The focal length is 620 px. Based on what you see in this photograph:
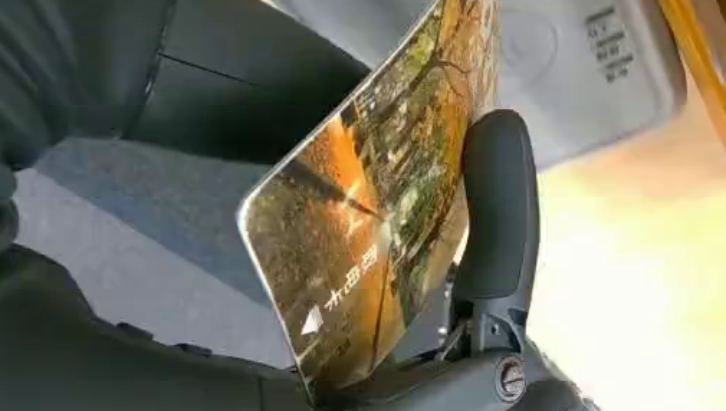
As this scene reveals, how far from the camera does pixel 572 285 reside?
283 mm

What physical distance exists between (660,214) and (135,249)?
1453 millimetres

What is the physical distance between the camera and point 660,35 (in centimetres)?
15.6

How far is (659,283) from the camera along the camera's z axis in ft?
0.908

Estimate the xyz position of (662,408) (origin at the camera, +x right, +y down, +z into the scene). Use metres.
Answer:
(0.196, 0.134, 0.379)

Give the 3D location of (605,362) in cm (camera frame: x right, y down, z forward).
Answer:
(13.9, 9.0, 33.7)

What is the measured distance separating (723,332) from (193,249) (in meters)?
1.353

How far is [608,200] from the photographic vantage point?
237mm

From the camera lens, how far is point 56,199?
1.423 metres

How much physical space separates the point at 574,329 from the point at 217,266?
4.412 ft

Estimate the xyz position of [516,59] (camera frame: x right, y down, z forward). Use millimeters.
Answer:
(41, -38, 162)

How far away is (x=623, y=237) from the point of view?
254 millimetres

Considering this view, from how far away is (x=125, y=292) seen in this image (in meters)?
1.684

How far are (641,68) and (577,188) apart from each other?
0.078 metres

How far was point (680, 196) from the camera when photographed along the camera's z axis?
0.232 meters

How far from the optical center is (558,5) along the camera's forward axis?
150mm

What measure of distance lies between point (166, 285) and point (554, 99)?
159.3 centimetres
